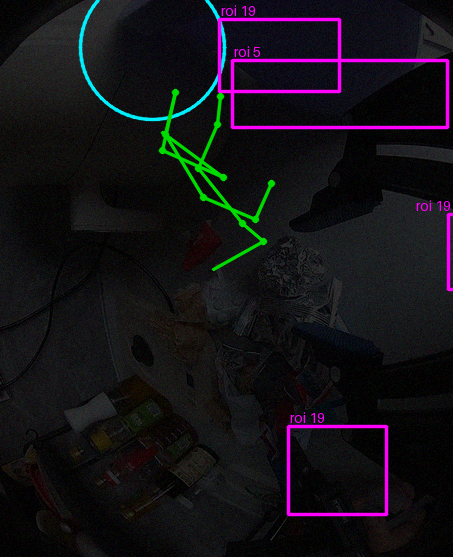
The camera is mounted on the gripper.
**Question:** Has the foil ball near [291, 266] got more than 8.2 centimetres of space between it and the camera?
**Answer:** Yes.

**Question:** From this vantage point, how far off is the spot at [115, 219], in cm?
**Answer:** 18.0 centimetres.

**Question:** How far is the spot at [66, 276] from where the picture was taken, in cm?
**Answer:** 26.2 centimetres.

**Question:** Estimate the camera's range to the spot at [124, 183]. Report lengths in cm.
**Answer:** 19.2 centimetres.

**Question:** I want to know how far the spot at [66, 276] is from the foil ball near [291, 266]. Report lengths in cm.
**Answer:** 33.4 centimetres.

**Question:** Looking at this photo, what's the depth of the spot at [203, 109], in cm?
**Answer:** 13.7 centimetres.

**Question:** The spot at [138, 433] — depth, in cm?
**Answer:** 29.5 centimetres.

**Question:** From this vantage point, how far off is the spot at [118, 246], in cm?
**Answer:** 31.9 centimetres.

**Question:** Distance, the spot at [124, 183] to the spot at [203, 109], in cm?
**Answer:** 11.6 centimetres.

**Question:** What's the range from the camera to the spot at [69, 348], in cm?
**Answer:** 27.7 centimetres.

